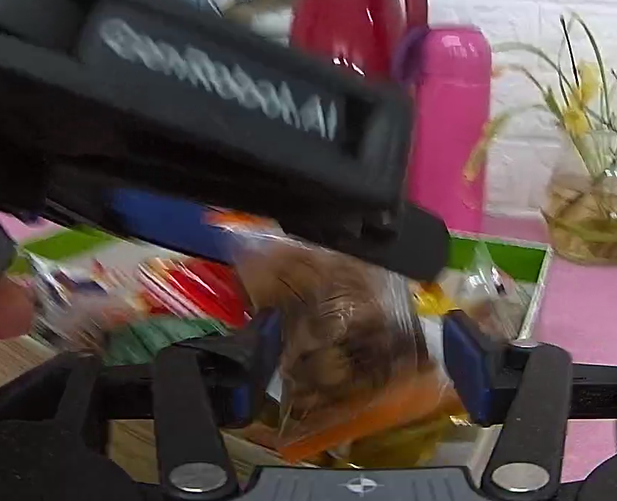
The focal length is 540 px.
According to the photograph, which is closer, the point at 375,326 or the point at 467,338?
the point at 467,338

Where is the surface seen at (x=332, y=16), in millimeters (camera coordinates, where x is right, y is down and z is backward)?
(19, -211, -466)

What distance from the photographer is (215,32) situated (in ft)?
0.234

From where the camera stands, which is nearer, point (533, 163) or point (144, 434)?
point (144, 434)

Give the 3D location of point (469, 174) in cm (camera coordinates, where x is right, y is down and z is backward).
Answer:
(12.3, -5.7, -40.6)

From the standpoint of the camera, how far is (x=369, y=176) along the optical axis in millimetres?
86

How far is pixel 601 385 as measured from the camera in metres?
0.083

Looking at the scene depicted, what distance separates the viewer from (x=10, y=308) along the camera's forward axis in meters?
0.107

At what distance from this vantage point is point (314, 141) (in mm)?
82

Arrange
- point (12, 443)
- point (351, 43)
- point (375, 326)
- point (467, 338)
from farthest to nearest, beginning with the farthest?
1. point (351, 43)
2. point (375, 326)
3. point (467, 338)
4. point (12, 443)

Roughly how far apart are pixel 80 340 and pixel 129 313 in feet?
0.106

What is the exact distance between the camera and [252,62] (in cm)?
7.4

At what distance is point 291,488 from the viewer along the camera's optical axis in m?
0.059

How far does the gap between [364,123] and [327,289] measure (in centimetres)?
5.9

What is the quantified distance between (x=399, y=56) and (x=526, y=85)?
192 millimetres

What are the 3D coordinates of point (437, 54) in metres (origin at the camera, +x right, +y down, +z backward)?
(0.099, -0.151, -0.398)

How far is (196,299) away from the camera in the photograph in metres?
0.243

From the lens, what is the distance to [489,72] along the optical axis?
0.401 meters

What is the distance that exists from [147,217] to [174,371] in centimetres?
10.7

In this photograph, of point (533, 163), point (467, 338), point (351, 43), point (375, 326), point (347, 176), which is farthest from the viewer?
point (533, 163)

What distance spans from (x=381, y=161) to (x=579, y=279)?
390 millimetres

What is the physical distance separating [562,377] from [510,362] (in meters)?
0.013
